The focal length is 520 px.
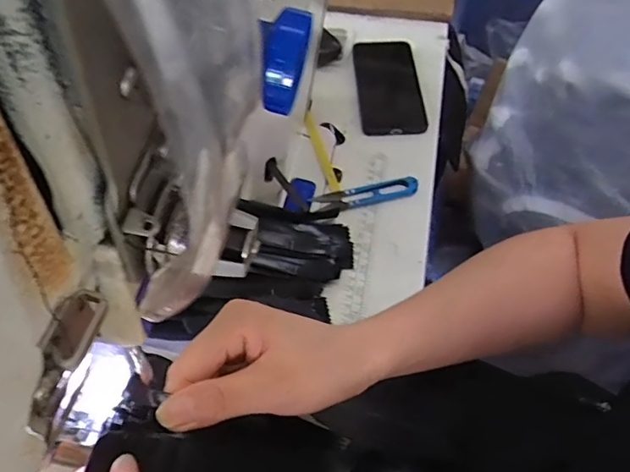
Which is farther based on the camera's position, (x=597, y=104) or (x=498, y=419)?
(x=597, y=104)

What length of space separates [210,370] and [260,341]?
0.03 metres

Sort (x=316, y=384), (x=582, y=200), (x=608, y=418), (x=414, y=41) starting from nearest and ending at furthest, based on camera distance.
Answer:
(x=316, y=384)
(x=608, y=418)
(x=582, y=200)
(x=414, y=41)

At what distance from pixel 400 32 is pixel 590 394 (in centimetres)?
50.5

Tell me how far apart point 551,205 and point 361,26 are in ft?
1.18

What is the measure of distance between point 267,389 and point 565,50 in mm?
544

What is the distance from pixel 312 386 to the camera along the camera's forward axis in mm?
270

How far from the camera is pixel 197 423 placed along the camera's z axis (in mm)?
251

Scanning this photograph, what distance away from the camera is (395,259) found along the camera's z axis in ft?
1.68

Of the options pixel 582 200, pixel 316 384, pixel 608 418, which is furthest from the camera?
pixel 582 200

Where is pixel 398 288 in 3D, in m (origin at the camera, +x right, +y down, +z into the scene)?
(0.079, 0.049, 0.491)

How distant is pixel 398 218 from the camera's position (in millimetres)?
535

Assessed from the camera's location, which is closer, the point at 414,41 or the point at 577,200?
the point at 577,200

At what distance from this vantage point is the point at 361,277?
0.50m

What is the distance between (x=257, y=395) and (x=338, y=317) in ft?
0.72

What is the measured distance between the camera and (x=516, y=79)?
0.67 m

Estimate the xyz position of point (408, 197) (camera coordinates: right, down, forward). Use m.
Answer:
(0.099, -0.041, 0.547)

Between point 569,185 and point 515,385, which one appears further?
point 569,185

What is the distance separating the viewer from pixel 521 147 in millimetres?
645

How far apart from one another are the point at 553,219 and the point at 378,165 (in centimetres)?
21.7

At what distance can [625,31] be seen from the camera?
0.54m

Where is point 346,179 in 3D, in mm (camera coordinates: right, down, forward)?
(35, -62, 569)

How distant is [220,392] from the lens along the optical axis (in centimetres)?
25.5
